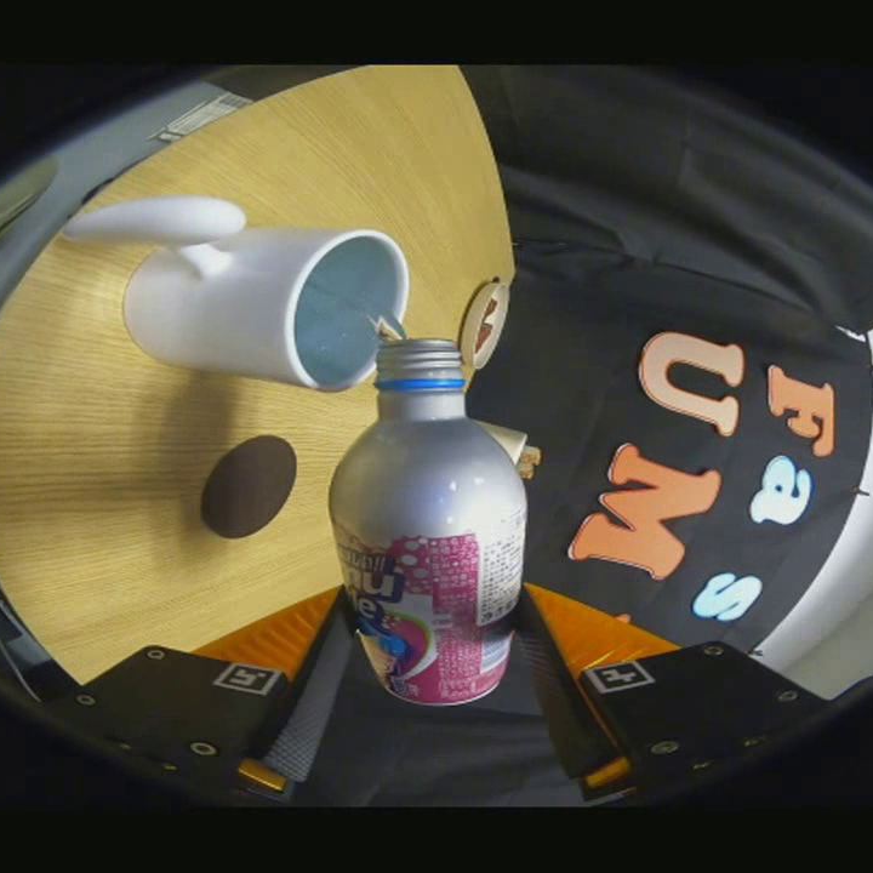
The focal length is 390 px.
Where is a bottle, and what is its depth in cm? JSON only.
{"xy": [428, 534], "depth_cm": 10.7}
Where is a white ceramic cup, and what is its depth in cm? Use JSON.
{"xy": [268, 306], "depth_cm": 11.5}
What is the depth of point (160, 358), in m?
0.145
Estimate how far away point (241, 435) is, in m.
0.235
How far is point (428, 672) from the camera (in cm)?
12.1
